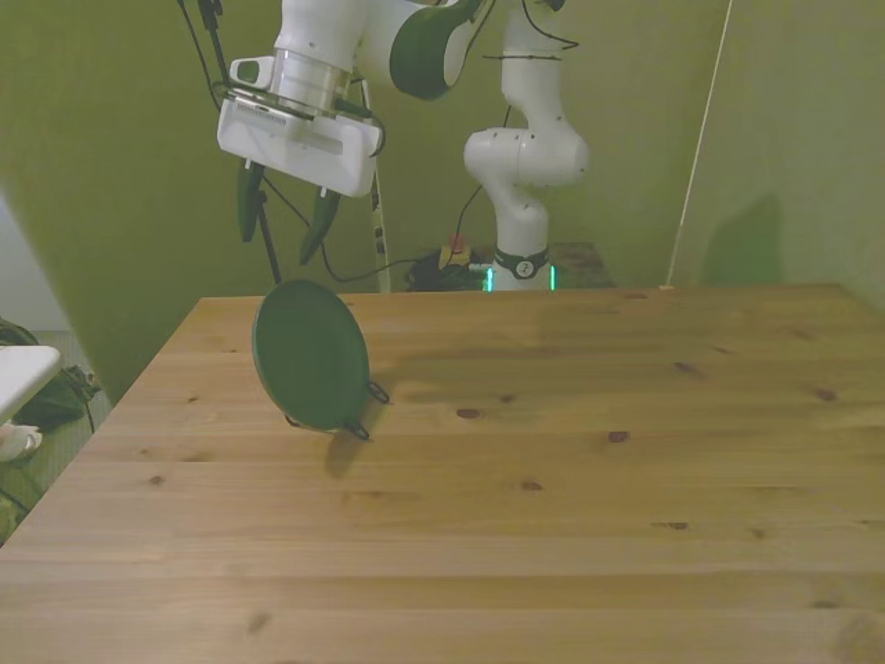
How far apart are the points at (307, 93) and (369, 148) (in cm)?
8.4
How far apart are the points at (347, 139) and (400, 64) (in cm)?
10.8
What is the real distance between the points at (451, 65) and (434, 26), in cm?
4.3
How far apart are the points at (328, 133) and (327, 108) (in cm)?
2.6
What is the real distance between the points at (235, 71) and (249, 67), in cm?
2.0
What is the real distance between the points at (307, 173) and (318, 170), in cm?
1.5
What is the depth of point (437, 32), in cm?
58.3
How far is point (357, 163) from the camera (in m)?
0.59
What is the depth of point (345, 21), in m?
0.56
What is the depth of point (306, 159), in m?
0.61
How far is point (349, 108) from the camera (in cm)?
58.8
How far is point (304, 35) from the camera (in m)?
0.55
